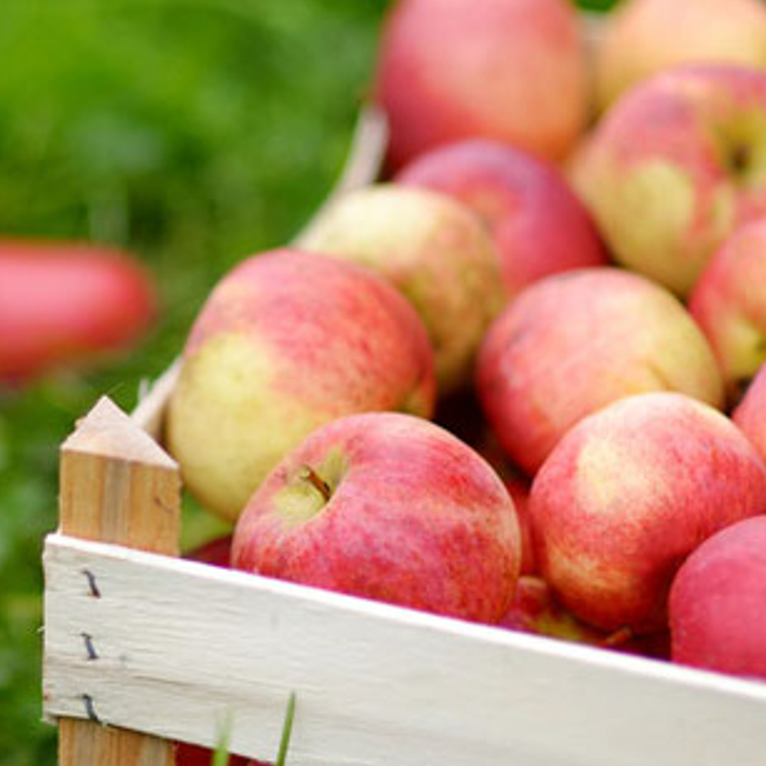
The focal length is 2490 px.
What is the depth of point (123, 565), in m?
0.602
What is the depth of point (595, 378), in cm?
68.6
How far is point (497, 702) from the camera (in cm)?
58.0
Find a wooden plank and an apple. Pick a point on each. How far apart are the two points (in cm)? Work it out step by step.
Wooden plank: at (93, 749), depth ≈ 62.7 cm
Apple: at (387, 520), depth ≈ 61.1 cm
Gap in the image plane ≈ 9.3 cm
Depth gap = 62.7 − 61.1 = 1.6 cm
Total distance = √(gap in the image plane² + depth gap²) = √(9.3² + 1.6²) = 9.4 cm
